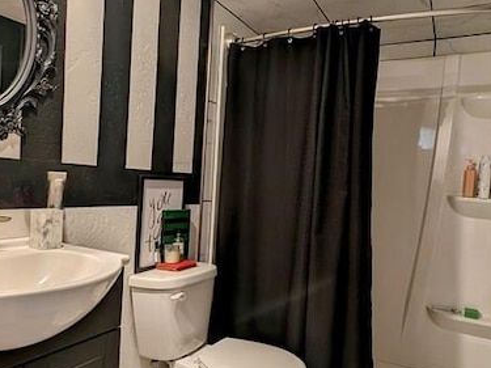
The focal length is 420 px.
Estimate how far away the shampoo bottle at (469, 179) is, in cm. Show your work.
Opposite edges: (471, 160), (469, 198)
Physical size ≈ 21.9 cm
Apparent size = sqrt((471 - 469)^2 + (198 - 160)^2) = 38 px
Depth = focal length * physical size / apparent size = 420 * 21.9 / 38 = 242.1 cm
